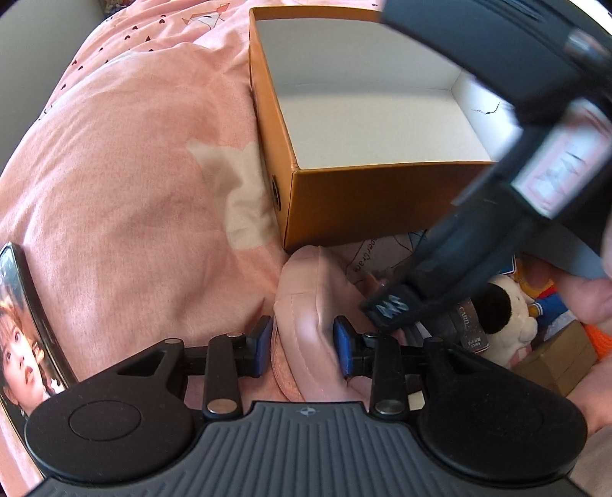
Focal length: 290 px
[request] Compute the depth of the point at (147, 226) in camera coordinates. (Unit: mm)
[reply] 124 mm.
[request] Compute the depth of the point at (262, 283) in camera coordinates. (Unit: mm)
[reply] 181 mm.
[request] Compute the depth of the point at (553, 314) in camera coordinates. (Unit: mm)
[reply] 189 mm.
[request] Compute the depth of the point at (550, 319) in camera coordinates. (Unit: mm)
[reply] 191 mm.
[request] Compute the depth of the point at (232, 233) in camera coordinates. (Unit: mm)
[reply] 192 mm.
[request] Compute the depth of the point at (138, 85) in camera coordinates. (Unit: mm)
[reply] 155 mm.
